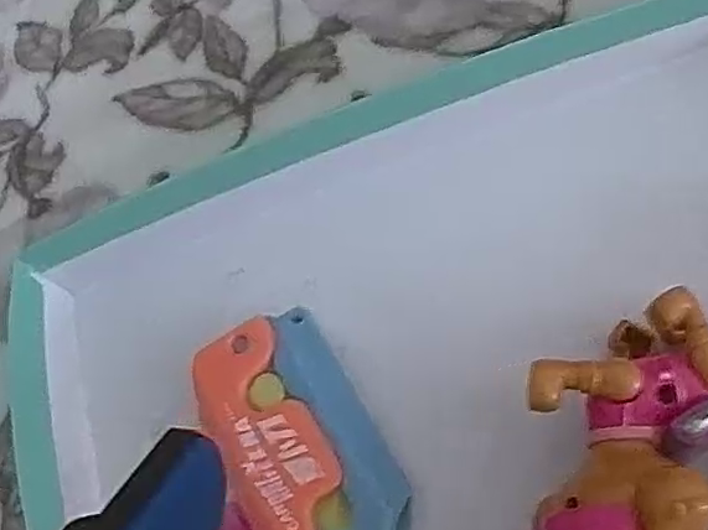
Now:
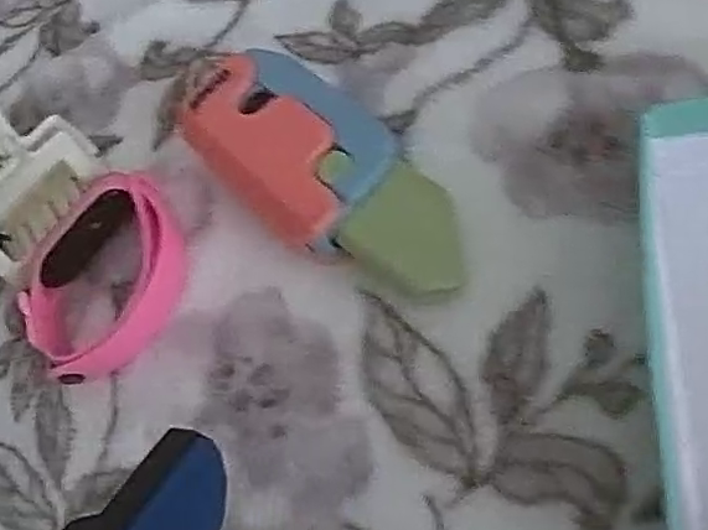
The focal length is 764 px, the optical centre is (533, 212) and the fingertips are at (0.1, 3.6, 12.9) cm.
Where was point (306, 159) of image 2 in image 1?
out of view
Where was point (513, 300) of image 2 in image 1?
[0, 414]
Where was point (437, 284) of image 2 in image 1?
out of view
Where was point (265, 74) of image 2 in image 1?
out of view
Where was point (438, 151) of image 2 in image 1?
out of view
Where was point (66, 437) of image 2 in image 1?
out of view
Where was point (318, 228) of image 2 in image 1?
out of view
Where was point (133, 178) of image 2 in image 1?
out of view
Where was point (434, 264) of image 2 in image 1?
out of view
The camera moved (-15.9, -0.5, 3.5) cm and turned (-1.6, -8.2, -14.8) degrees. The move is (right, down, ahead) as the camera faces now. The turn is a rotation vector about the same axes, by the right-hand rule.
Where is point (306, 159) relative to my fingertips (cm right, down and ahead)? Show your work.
In image 1: out of view, so can't triangulate
Estimated depth: about 20.5 cm
Right of the camera: about -6.3 cm
Down from the camera: about -1.5 cm
Offset = (right, down, depth) - fingertips = (-6.3, -1.5, 20.5) - (0.1, 3.6, 12.9) = (-6.4, -5.1, 7.6) cm
Between the fingers? no
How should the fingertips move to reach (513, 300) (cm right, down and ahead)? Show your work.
In image 1: (0, 414)
Lens distortion: too large to triangulate
Estimated depth: about 20.1 cm
Right of the camera = (x - centre x) * depth / focal length = (513 - 533) * 20.1 / 764 = -0.5 cm
Down from the camera = (y - centre y) * depth / focal length = (300 - 212) * 20.1 / 764 = 2.3 cm
Offset = (right, down, depth) - fingertips = (-0.5, 2.3, 20.1) - (0.1, 3.6, 12.9) = (-0.6, -1.3, 7.2) cm
Between the fingers? no
